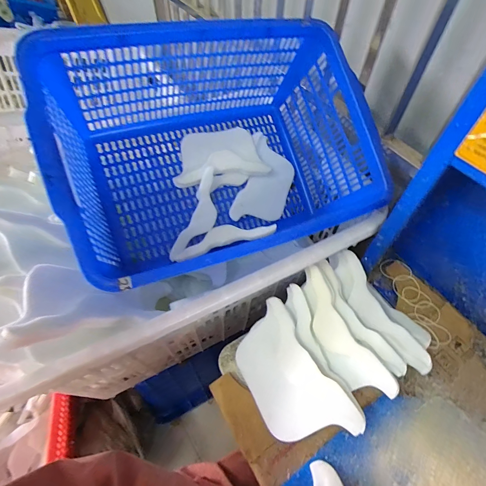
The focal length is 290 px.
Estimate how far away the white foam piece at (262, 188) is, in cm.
74.2
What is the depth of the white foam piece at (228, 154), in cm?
70.8
